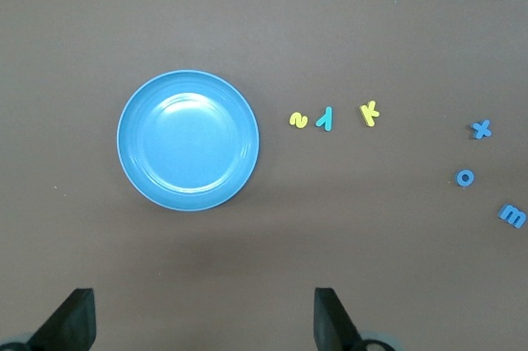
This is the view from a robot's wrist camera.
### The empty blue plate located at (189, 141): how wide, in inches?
8 inches wide.

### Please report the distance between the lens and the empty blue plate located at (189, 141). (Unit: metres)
It's about 0.53 metres away.

